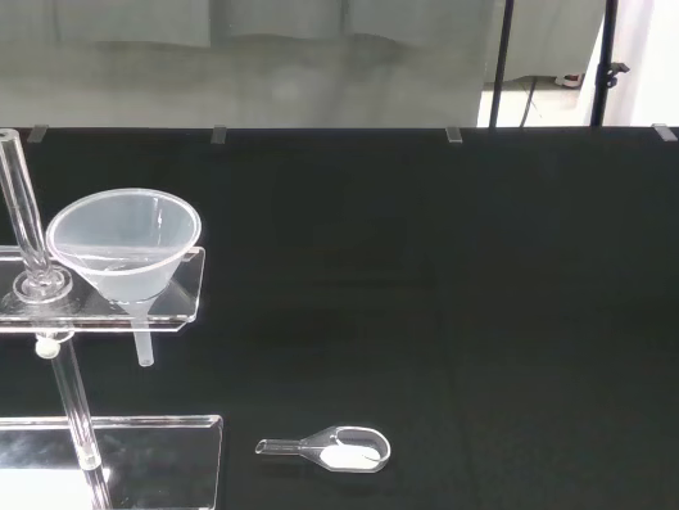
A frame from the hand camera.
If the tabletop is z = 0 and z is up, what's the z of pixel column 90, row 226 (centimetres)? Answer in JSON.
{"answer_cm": 20.6}

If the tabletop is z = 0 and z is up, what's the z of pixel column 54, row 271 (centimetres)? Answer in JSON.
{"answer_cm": 18.8}

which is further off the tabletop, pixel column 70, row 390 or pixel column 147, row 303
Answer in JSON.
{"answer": "pixel column 147, row 303"}

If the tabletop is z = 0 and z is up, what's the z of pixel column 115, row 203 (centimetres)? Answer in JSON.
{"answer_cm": 21.5}

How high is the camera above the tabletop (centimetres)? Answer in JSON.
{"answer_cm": 49.2}

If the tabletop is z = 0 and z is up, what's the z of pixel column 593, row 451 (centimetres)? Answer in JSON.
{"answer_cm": 0.0}

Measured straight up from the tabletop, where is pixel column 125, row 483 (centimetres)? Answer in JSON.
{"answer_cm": 0.0}

